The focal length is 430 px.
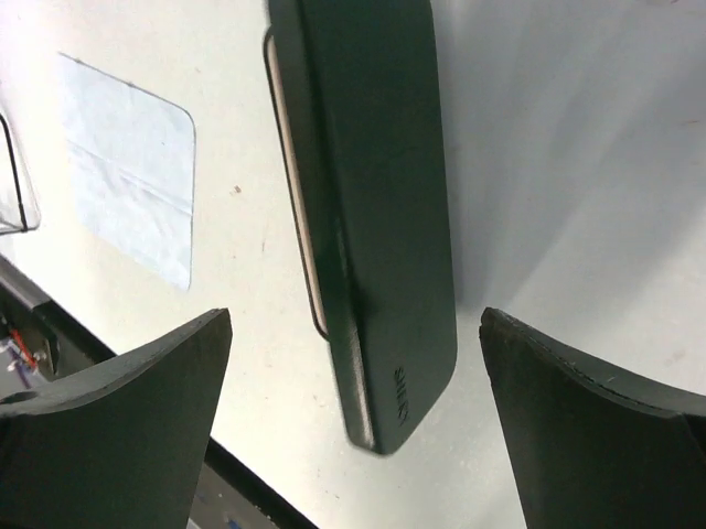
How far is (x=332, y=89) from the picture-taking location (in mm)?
115

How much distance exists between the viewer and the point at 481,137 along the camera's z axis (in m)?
0.17

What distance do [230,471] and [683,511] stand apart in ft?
1.34

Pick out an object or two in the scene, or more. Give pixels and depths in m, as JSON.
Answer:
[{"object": "dark lid", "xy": [386, 197], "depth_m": 0.141}]

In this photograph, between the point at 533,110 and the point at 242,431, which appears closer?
the point at 533,110

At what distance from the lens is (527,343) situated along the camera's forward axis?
0.355 ft

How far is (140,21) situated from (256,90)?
0.09m

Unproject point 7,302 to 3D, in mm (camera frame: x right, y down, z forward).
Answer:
(-409, 41, 497)

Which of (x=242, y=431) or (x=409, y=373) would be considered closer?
(x=409, y=373)

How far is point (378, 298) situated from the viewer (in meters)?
0.14

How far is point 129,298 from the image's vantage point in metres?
0.37

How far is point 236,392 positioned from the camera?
0.34 metres

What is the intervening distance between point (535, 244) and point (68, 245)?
0.40 meters

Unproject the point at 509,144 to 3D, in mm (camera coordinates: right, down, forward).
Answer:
(60, -49, 170)

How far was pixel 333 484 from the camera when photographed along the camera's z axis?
1.043 ft

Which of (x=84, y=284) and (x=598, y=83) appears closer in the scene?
(x=598, y=83)

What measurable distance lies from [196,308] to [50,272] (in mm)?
223

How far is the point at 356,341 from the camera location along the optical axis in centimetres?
13.8
